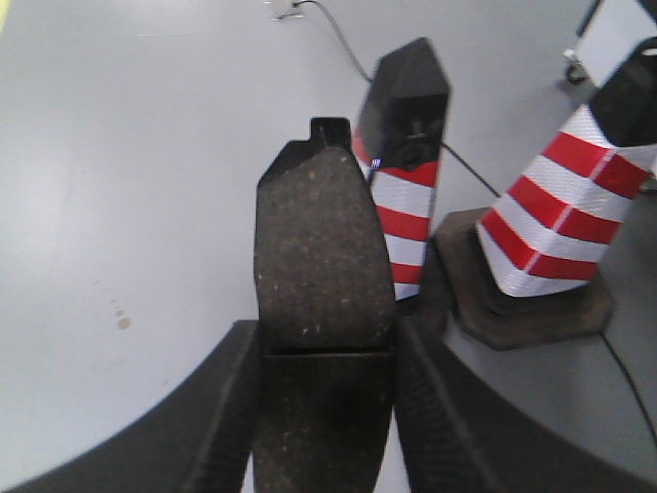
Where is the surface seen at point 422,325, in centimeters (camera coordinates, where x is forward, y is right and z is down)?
(11.2, 2.1, 2.1)

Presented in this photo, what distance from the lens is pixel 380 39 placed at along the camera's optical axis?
1.84 meters

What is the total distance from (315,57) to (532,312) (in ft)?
3.54

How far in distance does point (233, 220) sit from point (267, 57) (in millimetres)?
683

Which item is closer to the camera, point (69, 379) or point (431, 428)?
point (431, 428)

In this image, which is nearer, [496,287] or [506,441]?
[506,441]

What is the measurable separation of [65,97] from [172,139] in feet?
1.26

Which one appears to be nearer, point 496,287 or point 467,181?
point 496,287

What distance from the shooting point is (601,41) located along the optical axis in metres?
1.51

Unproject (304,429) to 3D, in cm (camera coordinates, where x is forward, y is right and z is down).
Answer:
(12.6, -0.6, 5.0)

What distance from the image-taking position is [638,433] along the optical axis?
105.6 cm

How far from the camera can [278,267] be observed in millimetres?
118

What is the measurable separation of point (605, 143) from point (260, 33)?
1.29 metres

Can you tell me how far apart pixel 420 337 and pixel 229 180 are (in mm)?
1329

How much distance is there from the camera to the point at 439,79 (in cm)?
68.7

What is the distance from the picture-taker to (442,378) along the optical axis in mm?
89

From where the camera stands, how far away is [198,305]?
3.843 feet

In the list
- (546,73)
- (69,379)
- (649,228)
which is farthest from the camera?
(546,73)

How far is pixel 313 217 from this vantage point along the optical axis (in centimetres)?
12.0

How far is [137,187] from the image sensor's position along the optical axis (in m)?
1.36

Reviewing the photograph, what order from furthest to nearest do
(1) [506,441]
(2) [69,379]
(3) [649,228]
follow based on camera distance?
(3) [649,228], (2) [69,379], (1) [506,441]

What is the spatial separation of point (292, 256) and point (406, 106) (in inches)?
24.26

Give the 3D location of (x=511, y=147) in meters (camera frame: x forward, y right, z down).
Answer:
(1.566, 0.567, -0.251)
